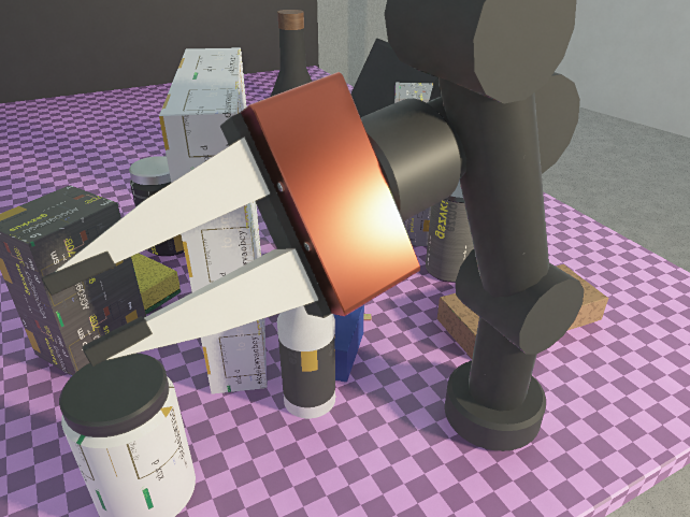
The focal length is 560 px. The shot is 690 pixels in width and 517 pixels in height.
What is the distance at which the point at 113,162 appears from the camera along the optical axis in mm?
1036

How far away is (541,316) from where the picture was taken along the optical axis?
0.417 m

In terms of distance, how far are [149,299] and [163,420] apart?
0.953 ft

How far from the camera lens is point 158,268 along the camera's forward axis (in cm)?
68.7

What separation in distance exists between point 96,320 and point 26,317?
6.8 cm

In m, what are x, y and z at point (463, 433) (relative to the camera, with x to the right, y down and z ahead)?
(0.108, 0.159, 0.503)

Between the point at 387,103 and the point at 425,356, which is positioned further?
the point at 387,103

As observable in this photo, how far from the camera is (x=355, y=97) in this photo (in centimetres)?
112.5

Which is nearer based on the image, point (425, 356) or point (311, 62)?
point (425, 356)

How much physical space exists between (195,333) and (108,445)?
15.3 cm

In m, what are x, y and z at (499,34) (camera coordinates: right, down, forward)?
(0.074, -0.107, 0.268)

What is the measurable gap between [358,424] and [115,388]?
0.226 m

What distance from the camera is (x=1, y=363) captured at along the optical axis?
597 mm

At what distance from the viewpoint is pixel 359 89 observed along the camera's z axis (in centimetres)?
111.8

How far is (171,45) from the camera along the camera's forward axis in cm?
142.1

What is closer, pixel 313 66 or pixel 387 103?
pixel 387 103

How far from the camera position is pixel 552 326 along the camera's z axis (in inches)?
17.10
